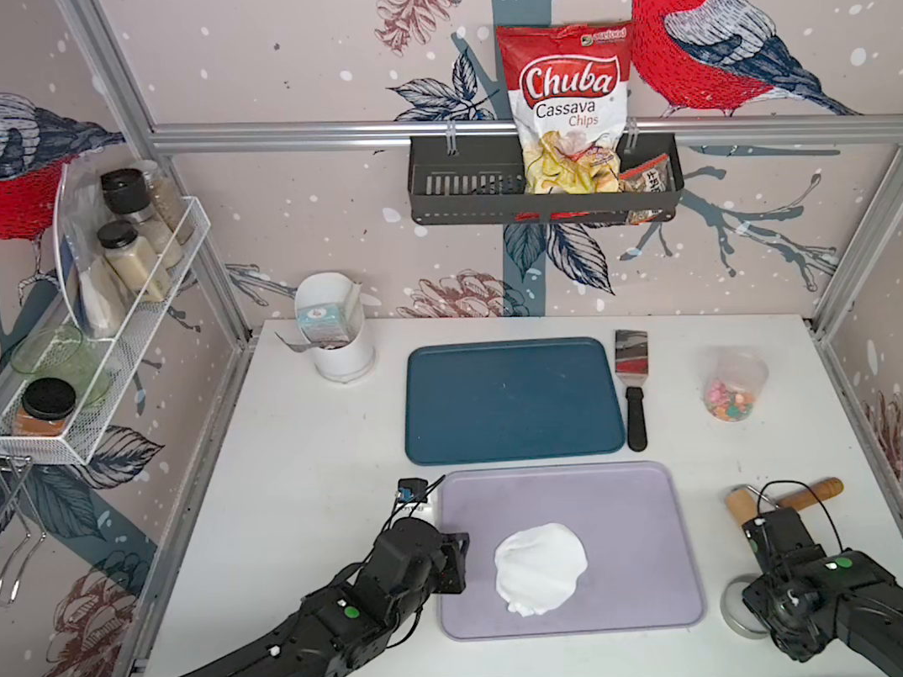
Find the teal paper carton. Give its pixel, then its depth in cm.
(324, 325), 106.3 cm
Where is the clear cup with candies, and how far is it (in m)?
(737, 378), 1.031 m
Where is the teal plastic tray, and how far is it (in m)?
(482, 401), 1.106 m
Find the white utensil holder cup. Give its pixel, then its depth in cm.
(352, 362), 111.4 cm
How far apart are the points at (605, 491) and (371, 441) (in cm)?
40.8
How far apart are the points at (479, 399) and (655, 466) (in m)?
0.328
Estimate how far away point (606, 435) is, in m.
1.056
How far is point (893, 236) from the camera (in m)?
1.058
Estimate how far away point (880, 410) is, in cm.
109.8
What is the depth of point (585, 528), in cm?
94.6
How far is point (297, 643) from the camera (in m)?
0.562
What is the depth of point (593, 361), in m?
1.171
